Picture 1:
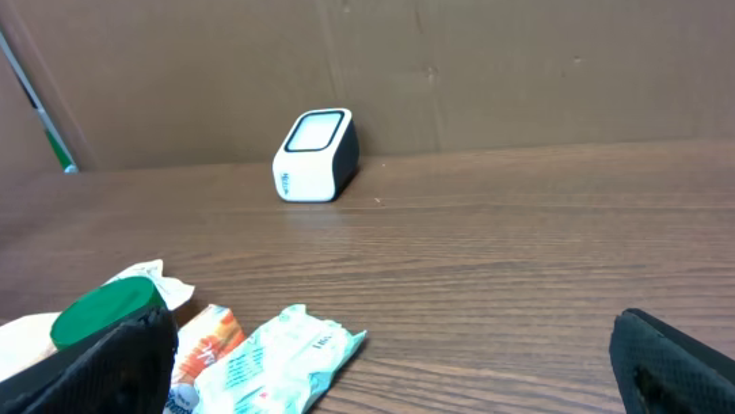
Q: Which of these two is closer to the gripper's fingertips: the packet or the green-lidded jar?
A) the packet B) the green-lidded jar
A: A
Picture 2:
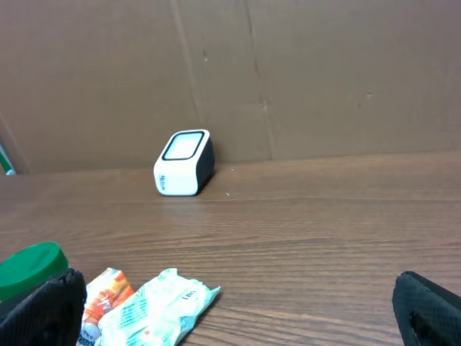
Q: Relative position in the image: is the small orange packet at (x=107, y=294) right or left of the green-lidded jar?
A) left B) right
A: B
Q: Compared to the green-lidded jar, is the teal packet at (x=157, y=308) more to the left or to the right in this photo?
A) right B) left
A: A
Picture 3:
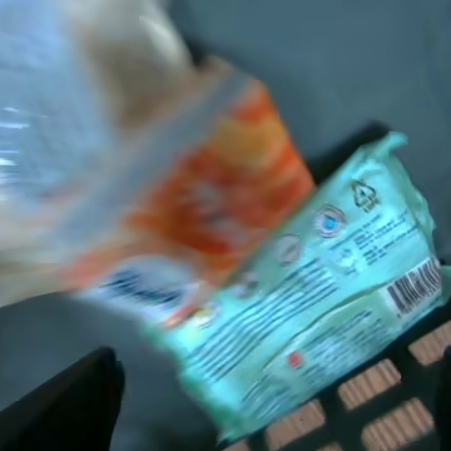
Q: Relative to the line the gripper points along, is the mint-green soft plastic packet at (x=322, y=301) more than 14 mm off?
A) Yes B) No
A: A
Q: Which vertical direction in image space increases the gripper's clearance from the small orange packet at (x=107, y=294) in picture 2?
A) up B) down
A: A
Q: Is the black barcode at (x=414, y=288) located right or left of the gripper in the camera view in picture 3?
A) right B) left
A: A
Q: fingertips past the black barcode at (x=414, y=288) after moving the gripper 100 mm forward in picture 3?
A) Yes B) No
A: A
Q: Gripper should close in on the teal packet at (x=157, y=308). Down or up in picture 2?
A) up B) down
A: B
